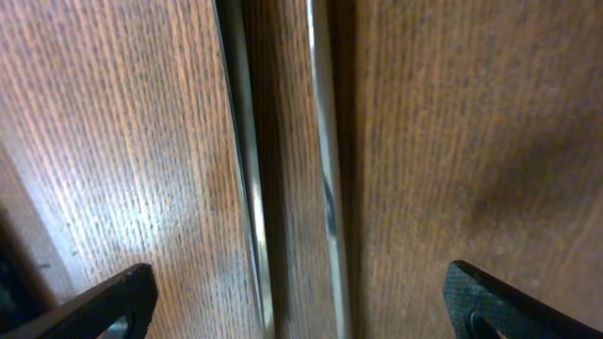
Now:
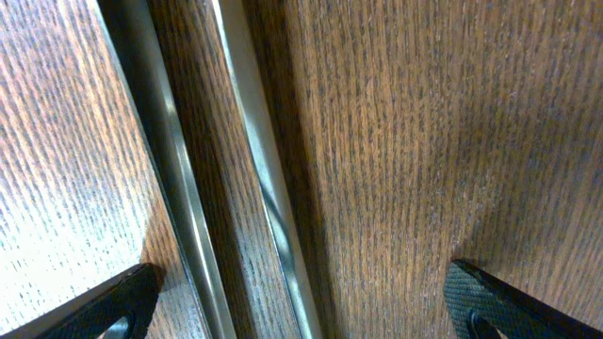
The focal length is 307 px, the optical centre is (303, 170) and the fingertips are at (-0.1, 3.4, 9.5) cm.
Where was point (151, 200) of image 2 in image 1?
[215, 154]
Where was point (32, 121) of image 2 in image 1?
[128, 77]
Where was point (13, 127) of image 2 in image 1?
[111, 81]
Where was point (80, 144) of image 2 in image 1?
[163, 100]
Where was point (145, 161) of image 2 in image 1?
[216, 120]
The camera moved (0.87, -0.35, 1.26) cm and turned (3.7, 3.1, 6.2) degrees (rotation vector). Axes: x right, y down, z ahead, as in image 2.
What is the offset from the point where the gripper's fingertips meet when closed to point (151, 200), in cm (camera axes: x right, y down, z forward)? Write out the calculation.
Same point in image 1: (215, 154)
Lens distortion: small
With the camera's turn undone = (215, 154) rotated by (-3.7, -3.1, -6.2) degrees = (197, 184)
Disparity in x = 197 - 151 = 46 px
Pixels from centre = 197 - 303 = -106 px
Depth = (focal length · move right - pixels from centre · move ahead) / disparity = (307 · 0.87 - (-106) · 1.26) / 46 = (267.09 - (-133.56)) / 46 = 400.65 / 46 = 8.7 cm
Right of the camera = (x - centre x) · depth / focal length = (151 - 303) · 8.7 / 307 = -4.3 cm
Down from the camera = (y - centre y) · depth / focal length = (200 - 170) · 8.7 / 307 = 0.9 cm
From the fingertips = (right, down, depth) - fingertips = (-4.3, 0.9, 8.7) - (-0.1, 3.4, 9.5) = (-4.2, -2.5, -0.8) cm
Is that point where the fingertips would close? no
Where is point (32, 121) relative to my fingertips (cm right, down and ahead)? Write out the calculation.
Same point in image 1: (128, 77)
Lens distortion: small
With the camera's turn undone = (128, 77) rotated by (-3.7, -3.1, -6.2) degrees = (100, 116)
Disparity in x = 100 - 32 = 68 px
Pixels from centre = 100 - 303 = -203 px
Depth = (focal length · move right - pixels from centre · move ahead) / disparity = (307 · 0.87 - (-203) · 1.26) / 68 = (267.09 - (-255.78)) / 68 = 522.87 / 68 = 7.7 cm
Right of the camera = (x - centre x) · depth / focal length = (32 - 303) · 7.7 / 307 = -6.8 cm
Down from the camera = (y - centre y) · depth / focal length = (121 - 170) · 7.7 / 307 = -1.2 cm
From the fingertips = (right, down, depth) - fingertips = (-6.8, -1.2, 7.7) - (-0.1, 3.4, 9.5) = (-6.7, -4.6, -1.8) cm
Is that point where the fingertips would close? no
